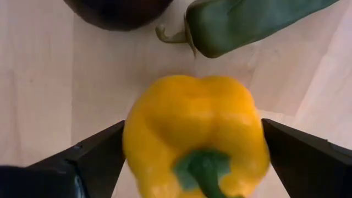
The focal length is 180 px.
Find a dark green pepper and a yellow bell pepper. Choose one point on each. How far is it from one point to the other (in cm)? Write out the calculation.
Dark green pepper: pixel (253, 22), depth ≈ 9.7 cm
Yellow bell pepper: pixel (195, 129), depth ≈ 7.6 cm
Difference across the image ≈ 6.4 cm
Depth difference = 9.7 - 7.6 = 2.1 cm
Distance = sqrt(difference across the image^2 + depth difference^2) = sqrt(6.4^2 + 2.1^2) = 6.7 cm
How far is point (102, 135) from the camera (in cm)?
8.4
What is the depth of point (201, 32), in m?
0.102
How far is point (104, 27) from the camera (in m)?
0.099
